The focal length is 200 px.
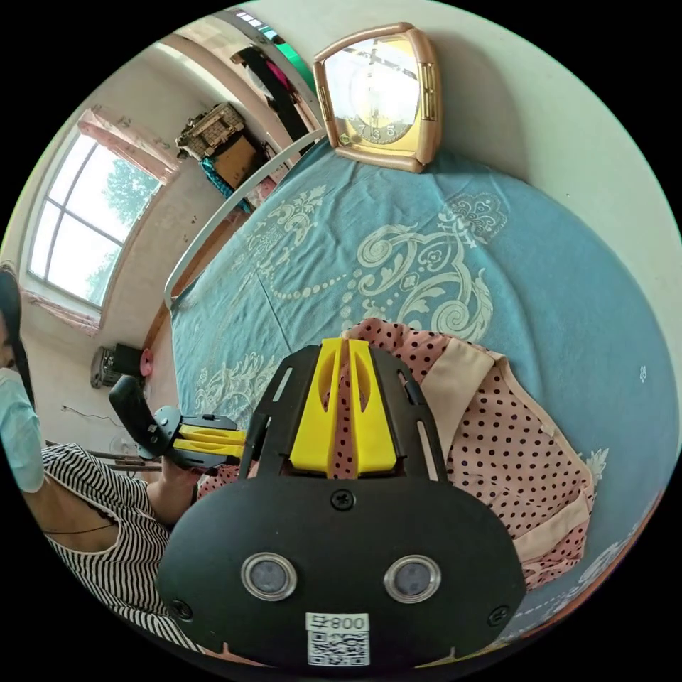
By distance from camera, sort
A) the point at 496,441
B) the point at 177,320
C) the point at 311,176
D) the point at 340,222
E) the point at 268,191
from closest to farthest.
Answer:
the point at 496,441
the point at 340,222
the point at 311,176
the point at 177,320
the point at 268,191

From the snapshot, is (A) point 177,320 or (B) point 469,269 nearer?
(B) point 469,269

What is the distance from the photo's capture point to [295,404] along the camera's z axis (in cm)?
7.7

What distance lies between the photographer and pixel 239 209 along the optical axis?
180.0 cm

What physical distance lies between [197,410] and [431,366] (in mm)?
520

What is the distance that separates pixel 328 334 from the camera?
0.972ft

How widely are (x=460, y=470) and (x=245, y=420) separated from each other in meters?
0.349

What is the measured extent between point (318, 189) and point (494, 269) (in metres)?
0.458

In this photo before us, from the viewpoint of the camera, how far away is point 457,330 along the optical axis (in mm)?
216

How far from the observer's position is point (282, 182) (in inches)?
20.13

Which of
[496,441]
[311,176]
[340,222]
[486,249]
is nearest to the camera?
[496,441]

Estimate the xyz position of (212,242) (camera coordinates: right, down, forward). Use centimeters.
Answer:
(-173.7, -139.2, 207.6)

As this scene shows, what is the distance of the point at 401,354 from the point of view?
221mm

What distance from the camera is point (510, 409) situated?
0.159m

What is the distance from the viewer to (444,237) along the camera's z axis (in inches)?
9.82

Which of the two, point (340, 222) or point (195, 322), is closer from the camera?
point (340, 222)

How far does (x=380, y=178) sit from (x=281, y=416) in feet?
1.594

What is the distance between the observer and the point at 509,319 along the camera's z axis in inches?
7.37

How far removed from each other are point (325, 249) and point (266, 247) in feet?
0.639

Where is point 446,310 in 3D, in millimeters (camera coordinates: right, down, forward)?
(130, -47, 229)

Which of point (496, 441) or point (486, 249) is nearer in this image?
point (496, 441)

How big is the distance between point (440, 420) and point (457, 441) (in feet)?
0.105

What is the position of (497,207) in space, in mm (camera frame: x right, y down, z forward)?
(249, -226, 214)
